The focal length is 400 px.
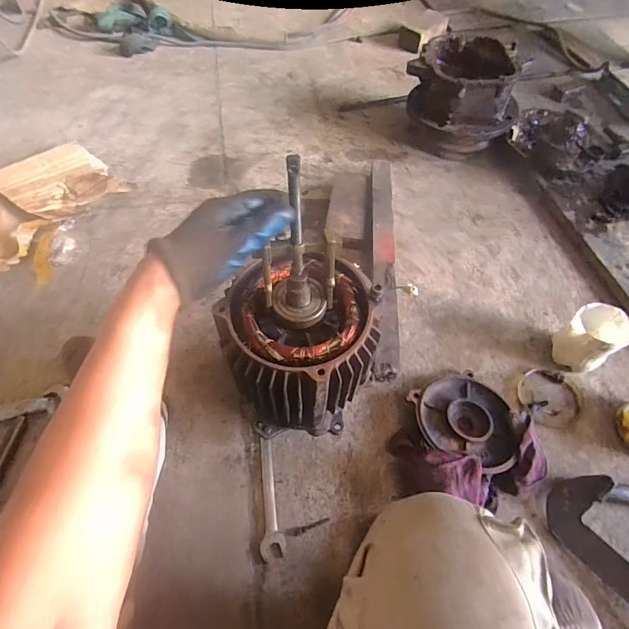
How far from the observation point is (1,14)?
4.306 ft

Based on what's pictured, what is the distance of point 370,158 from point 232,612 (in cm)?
109.4

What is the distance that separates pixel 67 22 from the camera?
1535 mm

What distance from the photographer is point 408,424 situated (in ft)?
2.33

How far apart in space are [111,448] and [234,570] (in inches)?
18.38

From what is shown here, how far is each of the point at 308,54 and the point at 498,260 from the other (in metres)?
1.06

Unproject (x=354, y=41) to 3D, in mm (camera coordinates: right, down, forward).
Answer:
(151, -1030, 1505)

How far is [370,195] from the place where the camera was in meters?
1.00

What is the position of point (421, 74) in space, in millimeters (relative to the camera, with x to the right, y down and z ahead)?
(287, -644, 1069)

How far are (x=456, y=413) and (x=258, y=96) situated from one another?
1.15 metres

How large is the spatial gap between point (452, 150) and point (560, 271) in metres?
0.45

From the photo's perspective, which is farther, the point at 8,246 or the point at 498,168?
the point at 498,168

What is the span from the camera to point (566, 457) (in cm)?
71.3

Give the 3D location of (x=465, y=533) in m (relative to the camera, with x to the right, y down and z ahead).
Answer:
(0.097, 0.140, 0.255)

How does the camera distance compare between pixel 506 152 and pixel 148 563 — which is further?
pixel 506 152

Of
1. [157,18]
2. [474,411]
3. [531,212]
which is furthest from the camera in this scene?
[157,18]

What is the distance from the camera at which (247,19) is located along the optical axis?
1612 mm

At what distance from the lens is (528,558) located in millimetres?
257

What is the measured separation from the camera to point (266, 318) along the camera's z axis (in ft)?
1.76

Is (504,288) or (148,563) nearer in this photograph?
(148,563)

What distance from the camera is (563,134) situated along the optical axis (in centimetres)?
99.0

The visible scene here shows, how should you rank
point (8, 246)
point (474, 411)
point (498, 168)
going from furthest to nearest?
point (498, 168) → point (8, 246) → point (474, 411)

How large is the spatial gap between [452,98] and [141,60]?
3.619ft
